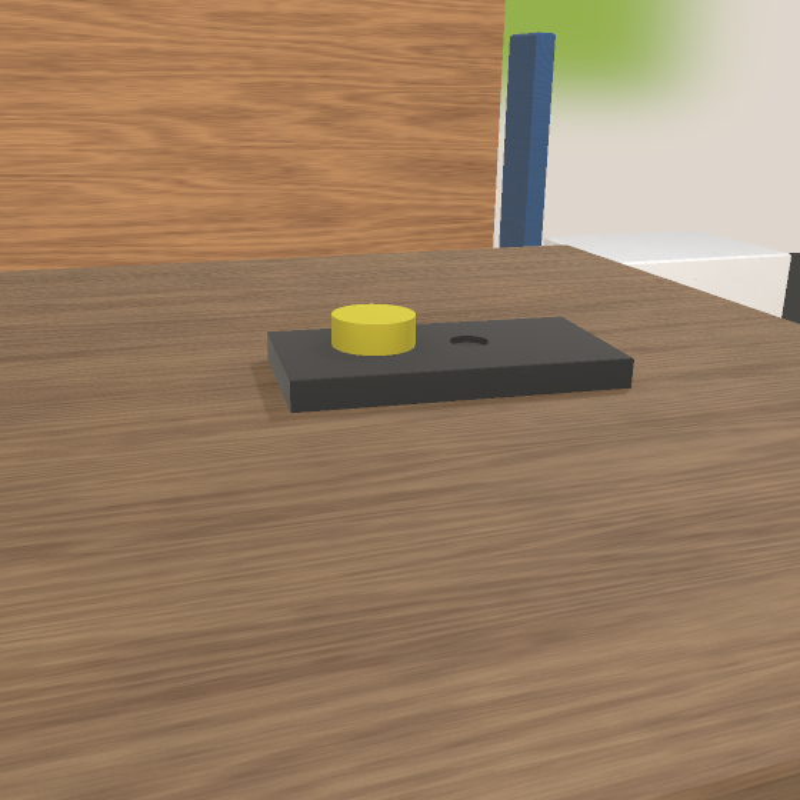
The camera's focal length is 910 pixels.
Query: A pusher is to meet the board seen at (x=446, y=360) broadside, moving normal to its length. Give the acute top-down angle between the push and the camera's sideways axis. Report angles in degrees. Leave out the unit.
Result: 75
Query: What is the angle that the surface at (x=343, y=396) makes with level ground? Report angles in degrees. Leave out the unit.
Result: 90
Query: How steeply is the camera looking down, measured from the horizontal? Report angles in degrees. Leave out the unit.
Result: 19
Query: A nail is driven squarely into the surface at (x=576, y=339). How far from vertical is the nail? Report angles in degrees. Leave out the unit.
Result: 0
